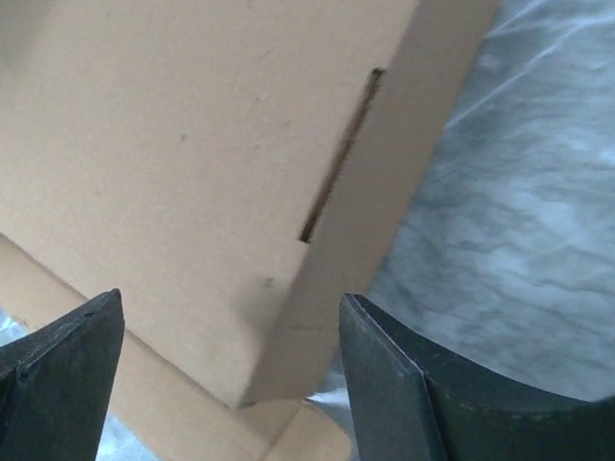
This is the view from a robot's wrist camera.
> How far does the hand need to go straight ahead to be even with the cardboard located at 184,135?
About 8.0 cm.
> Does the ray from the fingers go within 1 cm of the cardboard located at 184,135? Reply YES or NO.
NO
